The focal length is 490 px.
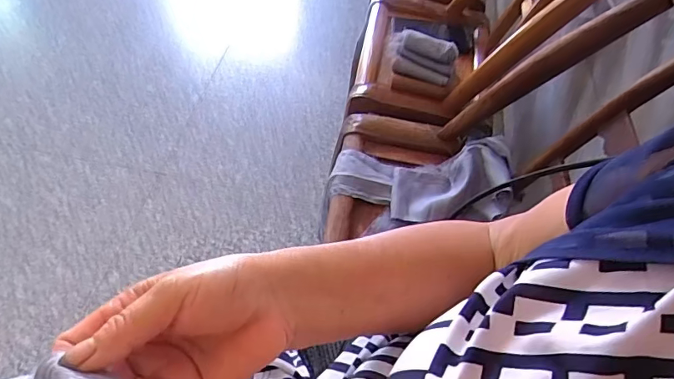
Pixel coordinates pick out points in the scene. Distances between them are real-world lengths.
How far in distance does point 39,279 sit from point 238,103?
2.049 feet

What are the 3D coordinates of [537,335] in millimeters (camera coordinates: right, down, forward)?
(89, 64, 216)

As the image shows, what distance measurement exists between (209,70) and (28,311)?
769 millimetres

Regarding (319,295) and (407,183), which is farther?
(407,183)

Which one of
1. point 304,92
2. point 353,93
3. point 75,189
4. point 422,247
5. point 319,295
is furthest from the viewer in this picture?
point 304,92

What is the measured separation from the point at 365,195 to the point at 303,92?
71.3 cm

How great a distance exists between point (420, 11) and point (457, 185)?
1.826 ft

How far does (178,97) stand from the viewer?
130.3cm

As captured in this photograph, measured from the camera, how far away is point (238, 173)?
1160mm

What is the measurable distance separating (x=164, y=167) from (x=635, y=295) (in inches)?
42.77

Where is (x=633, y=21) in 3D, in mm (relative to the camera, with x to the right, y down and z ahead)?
(358, -203, 591)

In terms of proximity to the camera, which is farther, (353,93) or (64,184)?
(64,184)

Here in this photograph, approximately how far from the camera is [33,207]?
1.05 m

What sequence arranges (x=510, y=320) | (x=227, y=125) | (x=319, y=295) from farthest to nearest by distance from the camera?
(x=227, y=125) → (x=319, y=295) → (x=510, y=320)

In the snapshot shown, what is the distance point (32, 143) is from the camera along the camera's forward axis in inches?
45.81

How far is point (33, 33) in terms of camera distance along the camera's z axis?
1.46m

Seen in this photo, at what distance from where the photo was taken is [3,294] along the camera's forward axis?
92.1cm

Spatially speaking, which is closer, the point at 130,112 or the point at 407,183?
the point at 407,183

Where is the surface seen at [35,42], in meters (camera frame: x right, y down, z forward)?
(-0.876, -0.428, 1.422)

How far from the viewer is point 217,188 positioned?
3.695ft

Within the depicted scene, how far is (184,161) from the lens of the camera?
1.17 m

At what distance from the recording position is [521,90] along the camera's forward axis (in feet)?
2.34
